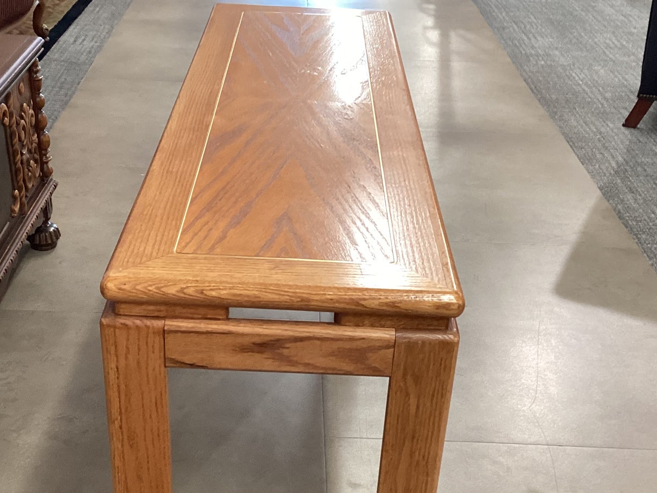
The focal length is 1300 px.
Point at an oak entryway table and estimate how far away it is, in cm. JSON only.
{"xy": [283, 237], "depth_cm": 178.3}
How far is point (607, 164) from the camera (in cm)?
378.9
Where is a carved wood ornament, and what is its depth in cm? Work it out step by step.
Location: (27, 136)
Opposite edges: (23, 213), (34, 61)
Apparent span = √((34 - 23)² + (213 - 61)²) = 152 px
True span ≈ 33.8 cm
Distance = focal length · true span / apparent span = 1300 · 33.8 / 152 = 289.1 cm
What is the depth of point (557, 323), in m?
2.894
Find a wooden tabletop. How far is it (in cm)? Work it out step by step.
Location: (290, 174)
Opposite edges: (210, 302), (387, 13)
Apparent span = √((387 - 210)² + (302 - 13)²) = 339 px
True span ≈ 50.5 cm
Distance = focal length · true span / apparent span = 1300 · 50.5 / 339 = 193.7 cm
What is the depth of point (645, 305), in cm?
296.9
